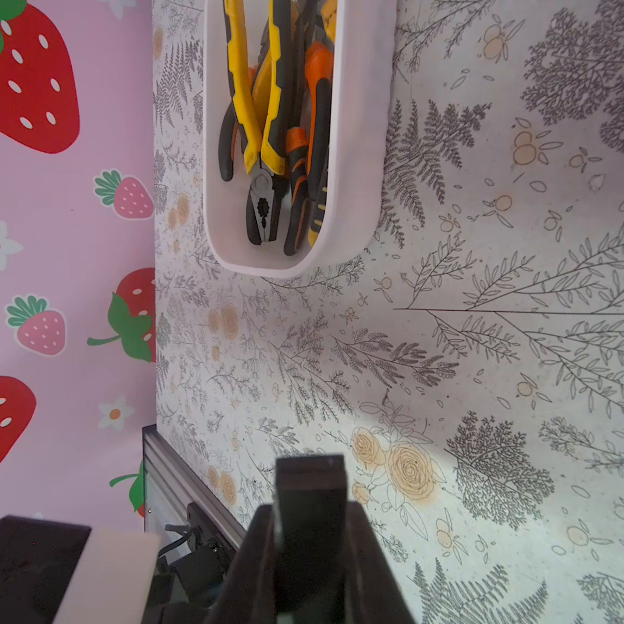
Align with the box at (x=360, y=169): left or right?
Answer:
right
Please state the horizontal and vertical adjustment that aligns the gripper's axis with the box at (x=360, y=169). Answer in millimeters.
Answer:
right by 33, up by 64
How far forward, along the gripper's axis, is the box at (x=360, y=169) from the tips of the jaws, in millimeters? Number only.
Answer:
181
